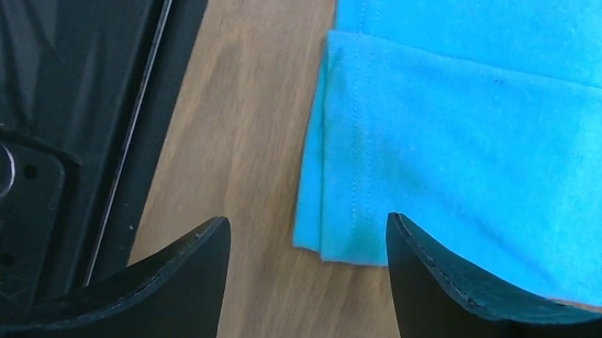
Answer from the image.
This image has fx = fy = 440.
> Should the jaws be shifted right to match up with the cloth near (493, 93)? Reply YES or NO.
YES.
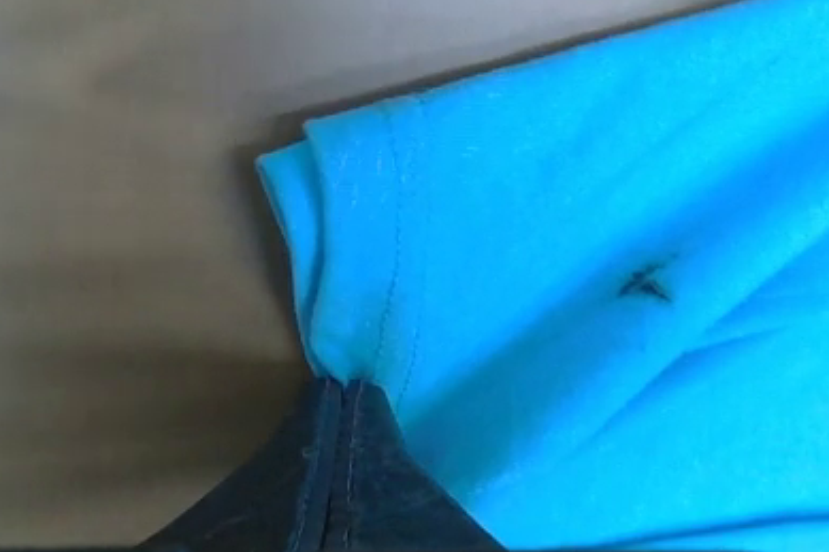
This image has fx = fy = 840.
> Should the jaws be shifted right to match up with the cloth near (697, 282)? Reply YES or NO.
YES.
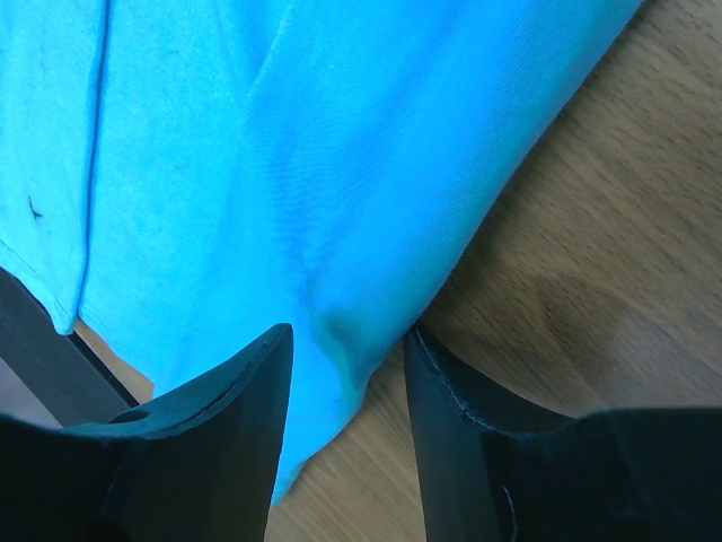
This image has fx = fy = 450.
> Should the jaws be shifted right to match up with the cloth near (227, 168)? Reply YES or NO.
NO.
